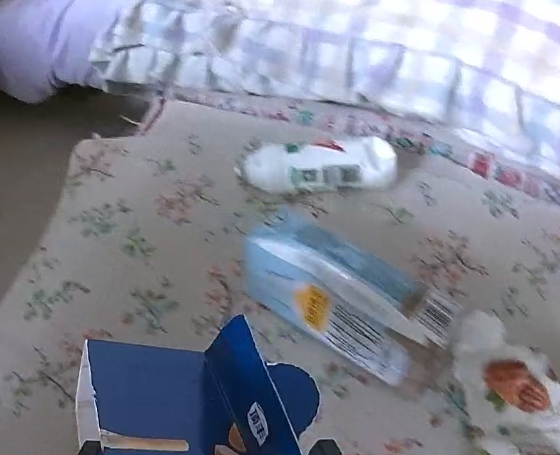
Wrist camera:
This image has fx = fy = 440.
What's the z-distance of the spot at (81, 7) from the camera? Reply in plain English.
Depth: 67.5cm.

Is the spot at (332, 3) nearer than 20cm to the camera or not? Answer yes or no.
no

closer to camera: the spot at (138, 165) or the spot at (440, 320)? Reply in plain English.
the spot at (440, 320)

